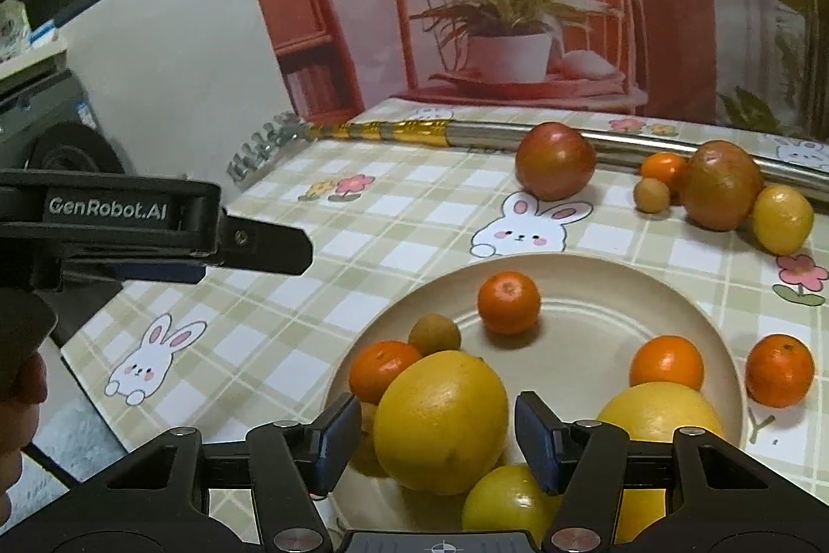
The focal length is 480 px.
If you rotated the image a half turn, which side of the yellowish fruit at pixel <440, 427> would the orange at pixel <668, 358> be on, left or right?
Left
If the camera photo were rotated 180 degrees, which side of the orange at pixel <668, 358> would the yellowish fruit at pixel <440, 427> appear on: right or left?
Right
